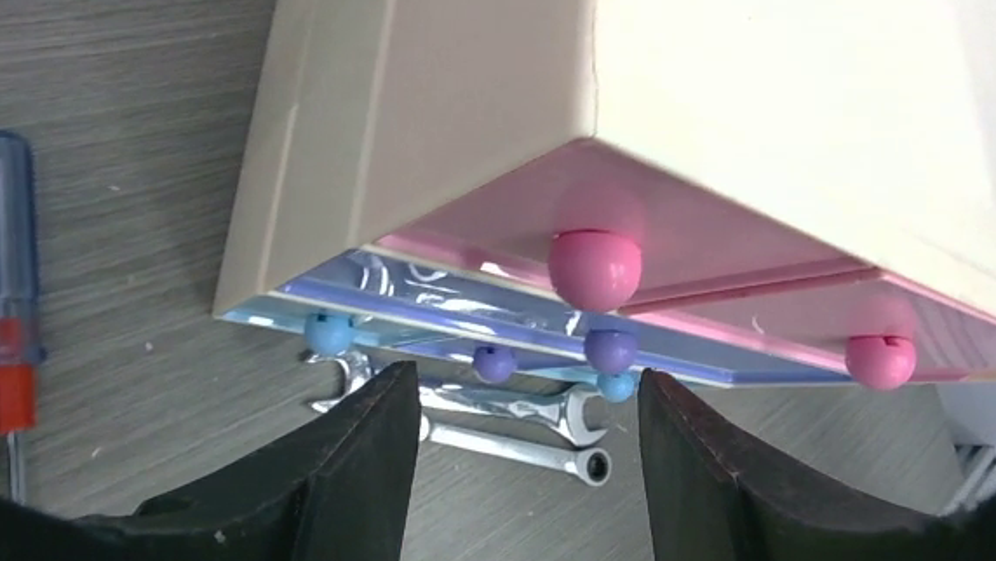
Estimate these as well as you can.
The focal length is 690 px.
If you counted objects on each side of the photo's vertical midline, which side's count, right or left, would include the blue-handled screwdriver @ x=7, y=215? Left
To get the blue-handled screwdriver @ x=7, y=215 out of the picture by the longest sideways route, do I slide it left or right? Right
